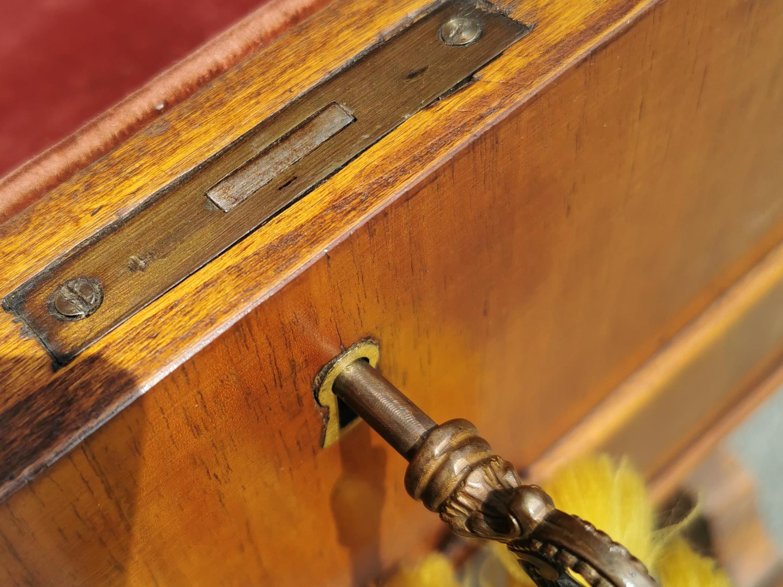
For the brass lock plate, the width is 0.009 m.
The object referred to as the brass lock plate is roughly 0.064 m long.
